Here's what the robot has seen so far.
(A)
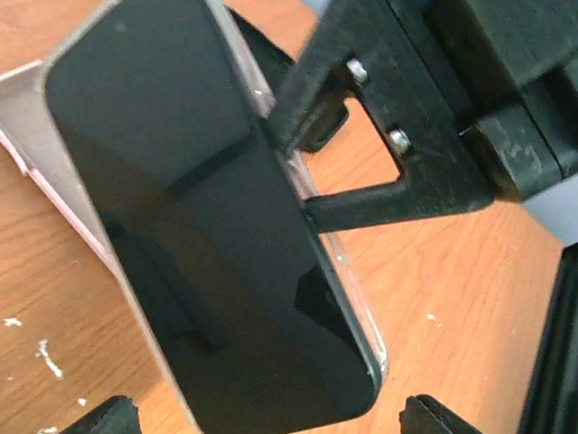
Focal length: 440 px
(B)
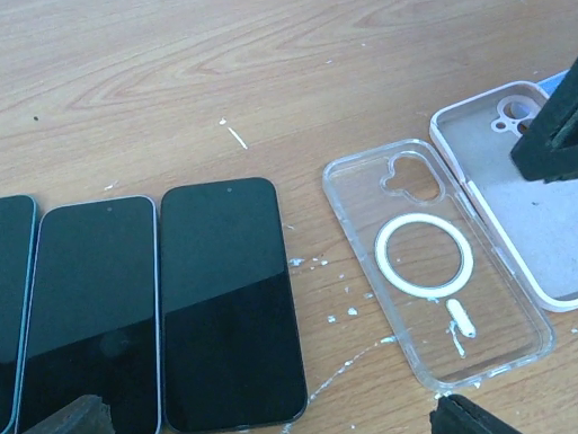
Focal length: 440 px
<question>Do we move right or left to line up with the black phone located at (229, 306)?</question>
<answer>Left</answer>
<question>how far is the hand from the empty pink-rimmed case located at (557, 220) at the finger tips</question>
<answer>24.3cm</answer>
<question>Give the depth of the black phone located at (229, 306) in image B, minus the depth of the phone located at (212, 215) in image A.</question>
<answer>10.3cm</answer>
